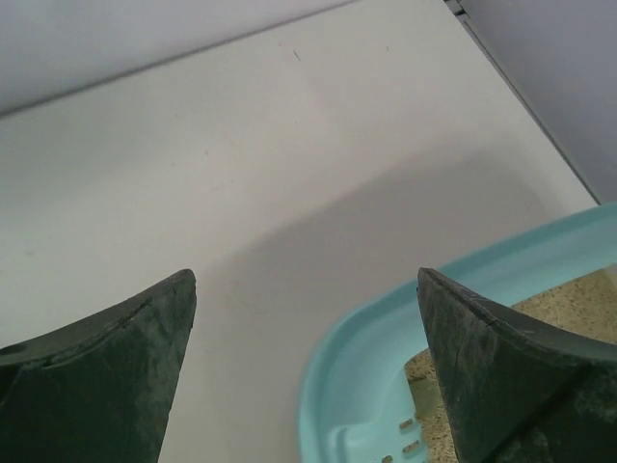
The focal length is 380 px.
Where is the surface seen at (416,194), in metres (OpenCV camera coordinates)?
(0.118, -0.042, 0.419)

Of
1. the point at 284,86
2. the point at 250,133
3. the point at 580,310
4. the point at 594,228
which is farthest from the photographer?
the point at 580,310

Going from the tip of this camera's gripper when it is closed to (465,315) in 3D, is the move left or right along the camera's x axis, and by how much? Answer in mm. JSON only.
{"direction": "right", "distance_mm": 45}

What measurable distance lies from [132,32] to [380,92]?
27.0 centimetres

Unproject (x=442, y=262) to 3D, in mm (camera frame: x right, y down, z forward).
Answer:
(140, 33, 401)

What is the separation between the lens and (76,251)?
287 mm

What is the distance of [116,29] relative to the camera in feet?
0.98

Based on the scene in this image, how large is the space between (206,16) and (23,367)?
14.57 inches

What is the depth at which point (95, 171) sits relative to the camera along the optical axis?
310 mm

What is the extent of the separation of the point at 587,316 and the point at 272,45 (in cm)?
48.1

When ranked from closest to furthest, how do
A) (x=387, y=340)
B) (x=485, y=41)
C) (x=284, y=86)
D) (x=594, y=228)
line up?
1. (x=387, y=340)
2. (x=594, y=228)
3. (x=284, y=86)
4. (x=485, y=41)

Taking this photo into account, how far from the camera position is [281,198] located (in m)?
0.36

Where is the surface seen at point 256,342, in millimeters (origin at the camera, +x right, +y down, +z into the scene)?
(-45, 92, 312)

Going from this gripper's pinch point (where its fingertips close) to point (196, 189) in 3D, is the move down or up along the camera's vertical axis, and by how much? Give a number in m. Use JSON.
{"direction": "up", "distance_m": 0.057}

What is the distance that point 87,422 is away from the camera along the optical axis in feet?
0.26

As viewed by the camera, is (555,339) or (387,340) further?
(387,340)

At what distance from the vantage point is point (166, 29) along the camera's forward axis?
1.091ft

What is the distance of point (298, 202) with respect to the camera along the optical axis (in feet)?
1.20

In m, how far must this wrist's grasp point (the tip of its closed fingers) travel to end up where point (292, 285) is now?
0.19

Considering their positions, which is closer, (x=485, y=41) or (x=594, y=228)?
(x=594, y=228)

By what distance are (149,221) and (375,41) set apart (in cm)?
35.5

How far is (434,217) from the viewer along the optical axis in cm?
41.8

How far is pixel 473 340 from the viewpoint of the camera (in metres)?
0.10

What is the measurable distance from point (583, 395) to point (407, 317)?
0.677 ft

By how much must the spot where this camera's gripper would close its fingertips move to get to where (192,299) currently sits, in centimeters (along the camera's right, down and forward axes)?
(-4.4, 0.7, -0.4)

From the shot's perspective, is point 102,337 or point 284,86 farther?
point 284,86

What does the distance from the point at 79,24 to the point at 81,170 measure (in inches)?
4.30
